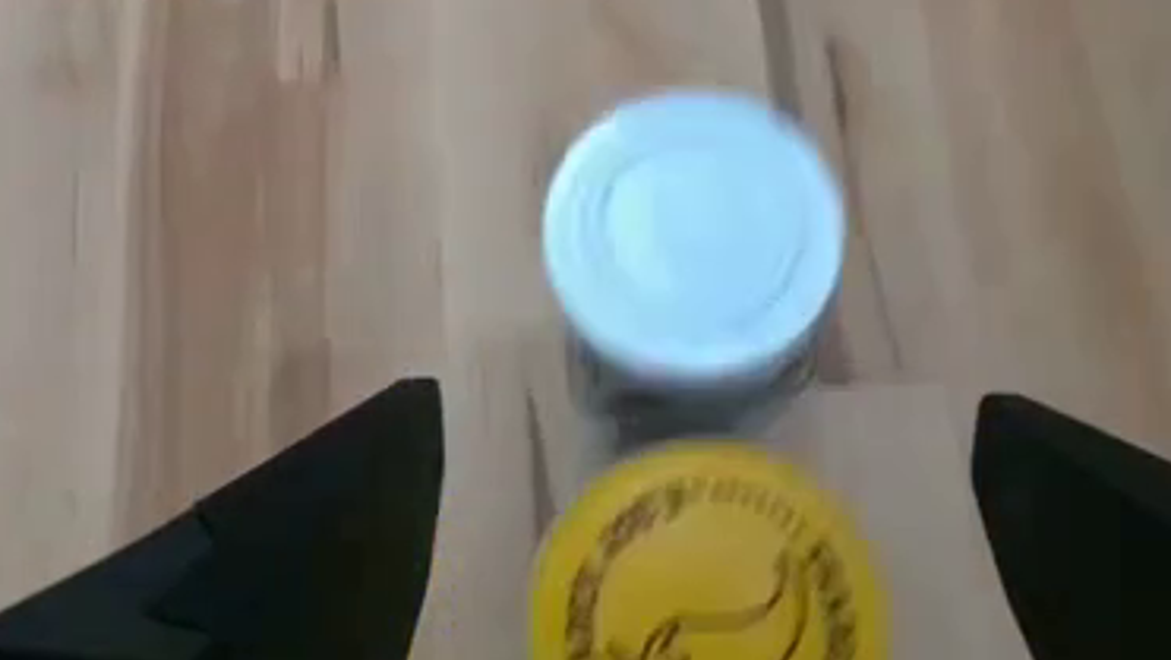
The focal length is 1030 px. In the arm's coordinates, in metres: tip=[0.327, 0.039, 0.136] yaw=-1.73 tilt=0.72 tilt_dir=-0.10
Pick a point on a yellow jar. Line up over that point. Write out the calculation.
Yellow jar: at (711, 607)
Going straight down, the gripper lands at: (708, 478)
Gap right in the image: about 0.000 m
Gap up in the image: about -0.017 m
Image right, in the arm's axes = (cos(yaw), sin(yaw)) = (cos(-1.73), sin(-1.73)) = (-0.159, -0.987)
Image up, in the arm's axes = (-sin(yaw), cos(yaw)) = (0.987, -0.159)
Move = gap right * image right + gap up * image up = 0.000 * (-0.159, -0.987) + (-0.017) * (0.987, -0.159) = (-0.017, 0.003) m
New position = tip + move = (0.327, 0.039) + (-0.017, 0.003) = (0.310, 0.042) m
Distance to move = sqrt((-0.017)^2 + 0.003^2) = 0.017 m
Lined up already (within 0.02 m)? 0.017 < 0.02, so yes
